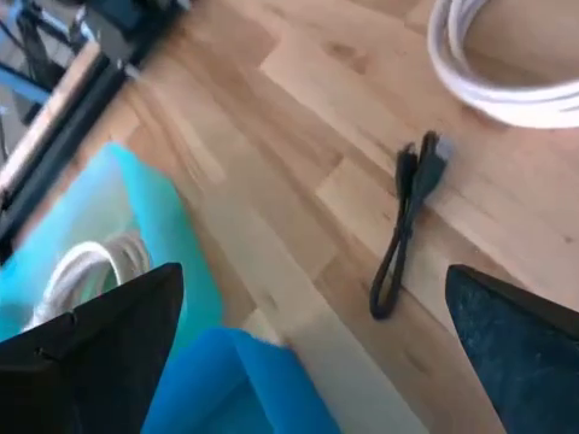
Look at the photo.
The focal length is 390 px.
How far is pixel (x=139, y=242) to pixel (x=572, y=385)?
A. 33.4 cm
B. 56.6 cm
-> A. 33.4 cm
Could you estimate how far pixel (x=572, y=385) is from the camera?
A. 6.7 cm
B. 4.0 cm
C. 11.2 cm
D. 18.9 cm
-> A. 6.7 cm
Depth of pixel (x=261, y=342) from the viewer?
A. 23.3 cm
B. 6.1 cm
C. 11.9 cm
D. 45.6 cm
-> A. 23.3 cm
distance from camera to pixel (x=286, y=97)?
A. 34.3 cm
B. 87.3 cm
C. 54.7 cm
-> A. 34.3 cm
